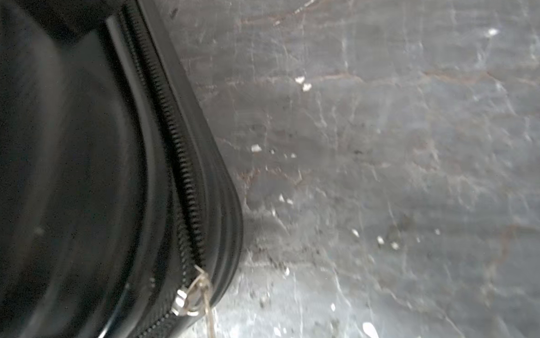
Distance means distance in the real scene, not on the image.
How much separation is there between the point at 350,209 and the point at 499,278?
0.249 feet

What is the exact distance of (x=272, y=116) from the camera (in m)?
0.22

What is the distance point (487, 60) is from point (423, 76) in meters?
0.03

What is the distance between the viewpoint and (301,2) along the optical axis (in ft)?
0.79

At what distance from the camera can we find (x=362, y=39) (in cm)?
22.4

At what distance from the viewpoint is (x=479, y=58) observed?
0.21m

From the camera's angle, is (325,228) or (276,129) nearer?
(325,228)

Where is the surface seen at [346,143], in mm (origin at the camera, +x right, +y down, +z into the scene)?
(46, -14, 205)

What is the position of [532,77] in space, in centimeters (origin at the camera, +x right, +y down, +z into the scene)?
(14.2, -4.5, 19.8)

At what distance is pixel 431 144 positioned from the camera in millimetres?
196

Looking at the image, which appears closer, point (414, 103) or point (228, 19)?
point (414, 103)

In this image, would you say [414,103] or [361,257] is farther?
[414,103]

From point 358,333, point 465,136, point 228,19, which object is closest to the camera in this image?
point 358,333

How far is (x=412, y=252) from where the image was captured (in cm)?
18.1

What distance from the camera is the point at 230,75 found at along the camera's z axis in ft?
0.77

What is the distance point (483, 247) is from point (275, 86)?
14.9 centimetres

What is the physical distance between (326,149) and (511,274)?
10.9 cm

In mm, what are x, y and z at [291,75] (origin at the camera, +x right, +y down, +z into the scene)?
(13, -60, 225)

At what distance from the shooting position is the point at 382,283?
17.8 cm

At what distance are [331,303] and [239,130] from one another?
119 mm

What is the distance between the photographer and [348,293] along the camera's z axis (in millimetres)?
179

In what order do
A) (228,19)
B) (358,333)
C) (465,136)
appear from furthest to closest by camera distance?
(228,19) > (465,136) > (358,333)

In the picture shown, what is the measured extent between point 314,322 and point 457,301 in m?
0.07
